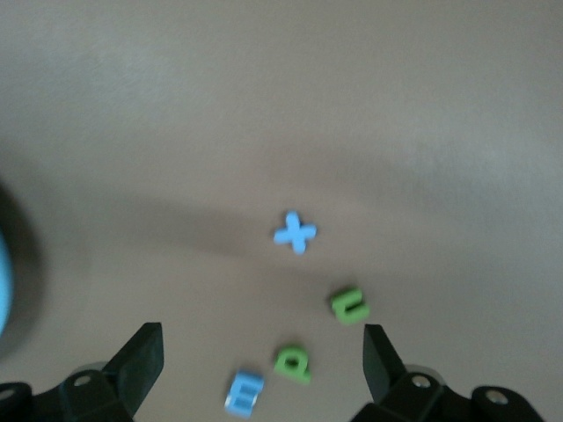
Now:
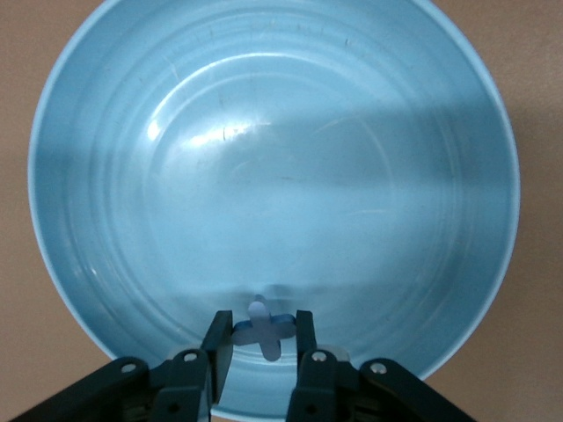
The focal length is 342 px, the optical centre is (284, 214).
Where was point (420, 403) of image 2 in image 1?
on the gripper
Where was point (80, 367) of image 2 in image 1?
out of view
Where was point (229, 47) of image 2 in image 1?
out of view
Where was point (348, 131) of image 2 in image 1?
out of view
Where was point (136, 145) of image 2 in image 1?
out of view
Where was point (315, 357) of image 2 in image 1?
on the gripper
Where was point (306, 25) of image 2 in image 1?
out of view
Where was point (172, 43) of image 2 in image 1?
out of view
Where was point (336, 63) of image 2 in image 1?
out of view
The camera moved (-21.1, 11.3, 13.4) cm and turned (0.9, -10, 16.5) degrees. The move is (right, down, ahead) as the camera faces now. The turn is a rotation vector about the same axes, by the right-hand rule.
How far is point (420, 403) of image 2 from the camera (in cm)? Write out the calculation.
In image 1: it moves with the camera, so can't triangulate
Depth by eye ≈ 9.3 cm
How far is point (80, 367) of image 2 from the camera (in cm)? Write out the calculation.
In image 1: out of view, so can't triangulate
Depth by eye ≈ 19.7 cm
